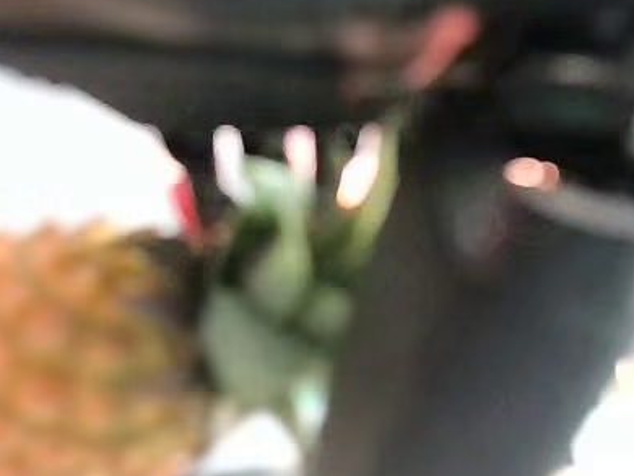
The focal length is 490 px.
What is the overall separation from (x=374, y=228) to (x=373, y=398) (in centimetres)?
2.4

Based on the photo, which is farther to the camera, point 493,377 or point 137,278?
point 137,278

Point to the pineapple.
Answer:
[39,366]

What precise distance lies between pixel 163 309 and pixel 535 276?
9.3 cm

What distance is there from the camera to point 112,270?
12.2 centimetres

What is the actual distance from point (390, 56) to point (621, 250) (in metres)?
0.03

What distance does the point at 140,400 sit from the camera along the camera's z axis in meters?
0.12

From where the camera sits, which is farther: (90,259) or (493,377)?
(90,259)

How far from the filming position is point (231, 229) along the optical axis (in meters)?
0.12

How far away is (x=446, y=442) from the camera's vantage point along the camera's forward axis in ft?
0.20

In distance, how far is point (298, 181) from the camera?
11.6cm

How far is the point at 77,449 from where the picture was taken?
119 mm

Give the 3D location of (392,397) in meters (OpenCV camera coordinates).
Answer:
(0.009, 0.020, 0.060)

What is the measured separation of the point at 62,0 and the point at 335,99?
0.03 meters

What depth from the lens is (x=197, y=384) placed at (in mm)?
121

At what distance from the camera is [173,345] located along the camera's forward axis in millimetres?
118

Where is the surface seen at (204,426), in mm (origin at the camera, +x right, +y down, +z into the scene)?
(-29, 49, 125)
